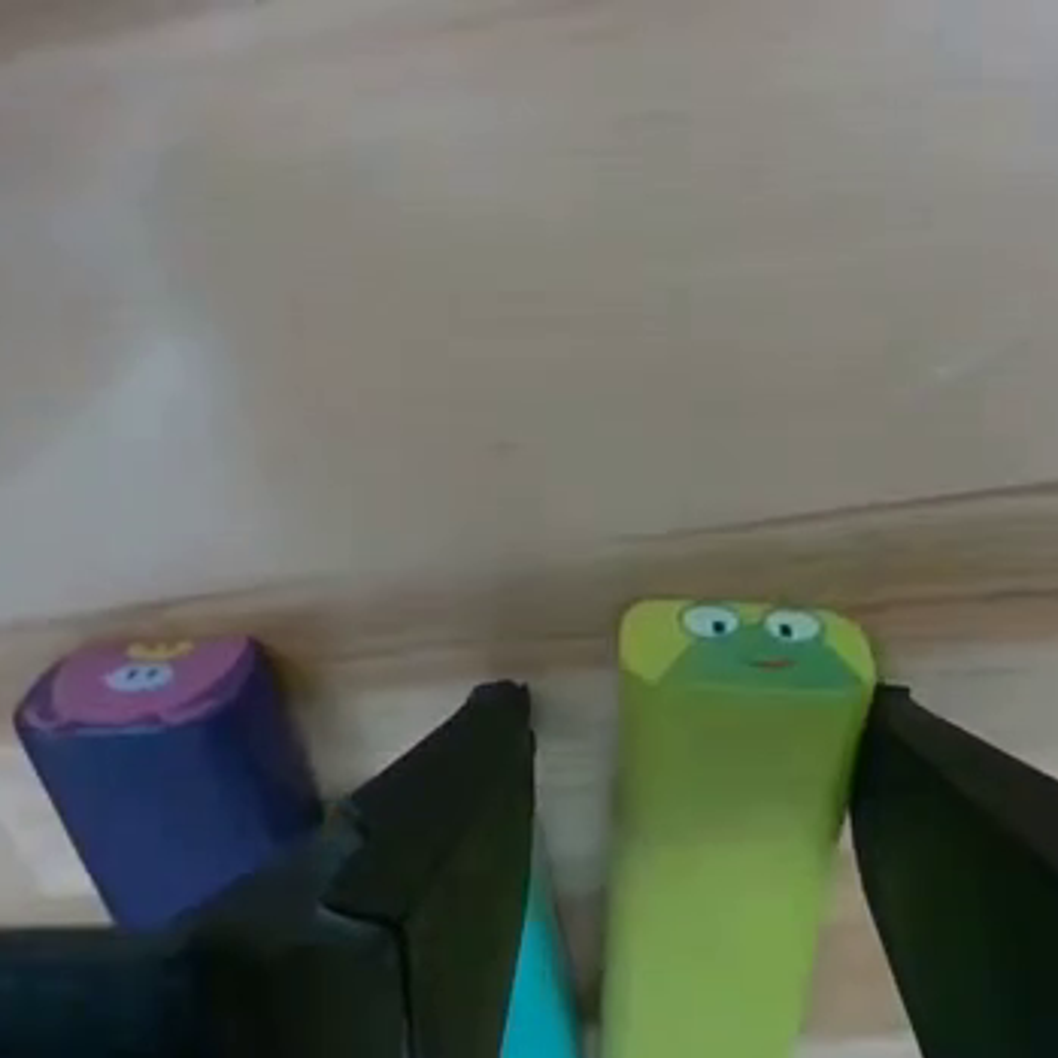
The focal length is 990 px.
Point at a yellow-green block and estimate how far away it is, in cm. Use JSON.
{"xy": [732, 771], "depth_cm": 9.7}
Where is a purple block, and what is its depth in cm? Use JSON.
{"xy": [168, 756], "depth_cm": 10.1}
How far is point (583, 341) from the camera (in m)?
0.090
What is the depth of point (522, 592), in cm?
10.5
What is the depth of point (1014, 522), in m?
0.098
